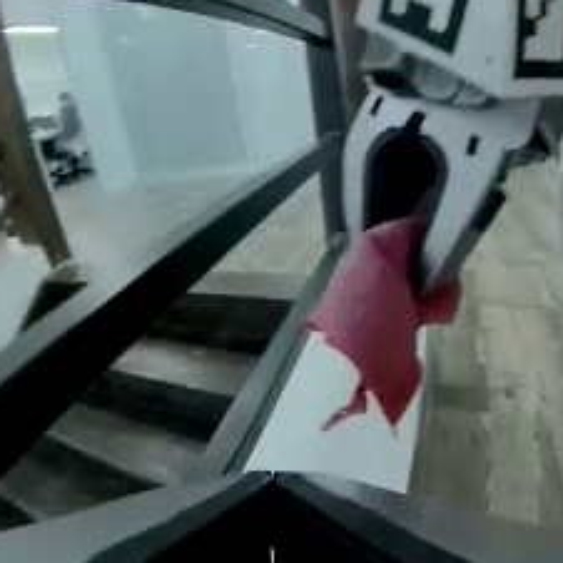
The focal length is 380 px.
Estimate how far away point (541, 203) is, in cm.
153.0
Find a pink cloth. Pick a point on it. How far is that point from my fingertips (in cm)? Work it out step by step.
Where the fingertips would meet: pixel (299, 464), depth ≈ 11.0 cm
Pink cloth: pixel (369, 315), depth ≈ 20.1 cm
Ahead = object depth - fingertip depth = 20.1 - 11.0 = 9.1 cm
Right of the fingertips ≈ 4.4 cm
Down from the fingertips ≈ -4.0 cm
Total distance = √(ahead² + right² + down²) = √(9.1² + 4.4² + (-4.0)²) = 10.9 cm
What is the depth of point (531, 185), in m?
1.771
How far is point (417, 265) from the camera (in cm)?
21.4
